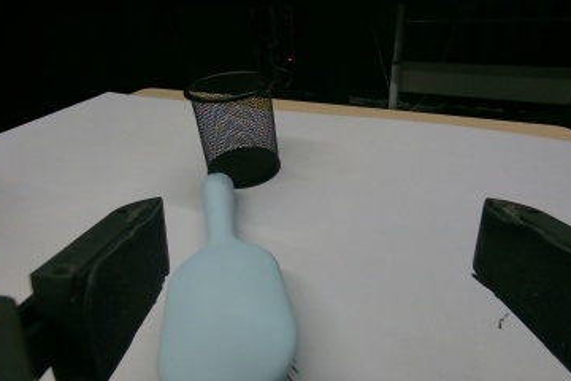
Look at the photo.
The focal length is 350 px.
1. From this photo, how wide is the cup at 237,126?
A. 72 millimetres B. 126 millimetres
A.
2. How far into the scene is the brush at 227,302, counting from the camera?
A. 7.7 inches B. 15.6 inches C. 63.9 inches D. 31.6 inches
A.
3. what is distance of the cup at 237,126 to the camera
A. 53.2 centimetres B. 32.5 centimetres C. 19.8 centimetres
B.
